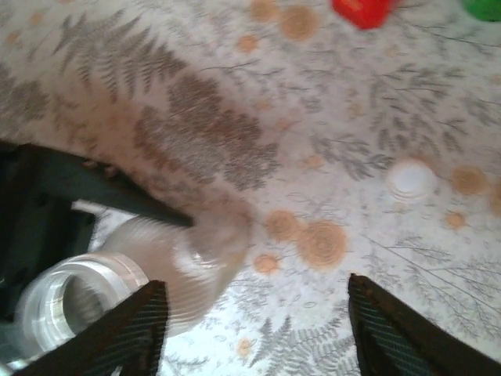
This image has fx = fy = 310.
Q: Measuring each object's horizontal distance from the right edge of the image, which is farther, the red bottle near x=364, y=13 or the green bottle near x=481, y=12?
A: the red bottle
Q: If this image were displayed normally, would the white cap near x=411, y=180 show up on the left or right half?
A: right
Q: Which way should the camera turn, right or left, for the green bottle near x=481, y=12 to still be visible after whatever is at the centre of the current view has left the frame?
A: right
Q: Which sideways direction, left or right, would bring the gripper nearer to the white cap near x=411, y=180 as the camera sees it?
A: right
